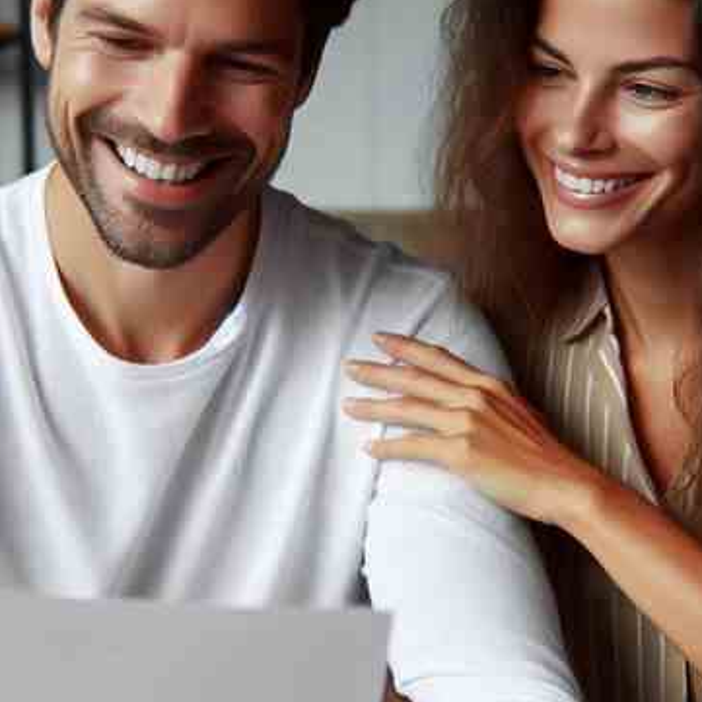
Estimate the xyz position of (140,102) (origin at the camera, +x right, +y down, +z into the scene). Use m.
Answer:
(-0.15, -0.17, 1.26)

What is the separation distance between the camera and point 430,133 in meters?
1.72

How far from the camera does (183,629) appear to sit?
0.79 metres

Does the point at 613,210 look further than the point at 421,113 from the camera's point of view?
No

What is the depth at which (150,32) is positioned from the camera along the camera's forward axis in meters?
1.25

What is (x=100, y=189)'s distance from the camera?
1.29m

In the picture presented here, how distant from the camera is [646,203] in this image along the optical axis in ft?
4.76

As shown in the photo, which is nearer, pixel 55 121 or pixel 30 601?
pixel 30 601

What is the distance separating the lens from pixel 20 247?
1.36 m

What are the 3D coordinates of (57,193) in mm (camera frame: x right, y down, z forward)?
(-223, -120, 1378)

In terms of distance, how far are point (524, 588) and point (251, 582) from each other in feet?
0.76

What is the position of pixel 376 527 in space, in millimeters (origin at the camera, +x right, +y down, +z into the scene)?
(19, 132, 1347)

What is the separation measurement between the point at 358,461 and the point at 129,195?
28 centimetres

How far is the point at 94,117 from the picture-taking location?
128 centimetres

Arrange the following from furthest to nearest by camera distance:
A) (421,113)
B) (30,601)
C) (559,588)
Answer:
(421,113) > (559,588) > (30,601)

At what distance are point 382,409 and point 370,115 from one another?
324 centimetres

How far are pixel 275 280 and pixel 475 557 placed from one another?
28 centimetres

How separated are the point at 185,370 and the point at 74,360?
82mm

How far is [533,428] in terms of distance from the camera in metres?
1.38

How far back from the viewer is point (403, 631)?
1.25 m

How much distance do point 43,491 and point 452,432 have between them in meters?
0.30

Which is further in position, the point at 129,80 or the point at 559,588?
the point at 559,588

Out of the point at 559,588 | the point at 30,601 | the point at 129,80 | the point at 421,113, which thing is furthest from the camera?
the point at 421,113
